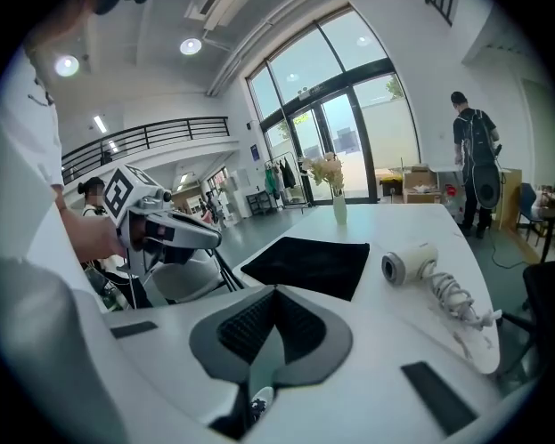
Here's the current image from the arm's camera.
What distance separates the spot at 310,144 from the camera?
=> About 296 centimetres.
what is distance between the spot at 353,170 and the spot at 400,230
=> About 276 centimetres.
camera distance: the spot at 402,214 less than the spot at 400,230?
=> Nope.
how far away is the spot at 226,230 from the camera in this shot
=> About 391 centimetres.
which is nearer, the spot at 353,170 or the spot at 360,216
=> The spot at 360,216.
Can you measure the spot at 310,144 to the spot at 360,216?
=> About 305 centimetres.
What's the depth to the spot at 374,135?
=> About 197 centimetres.
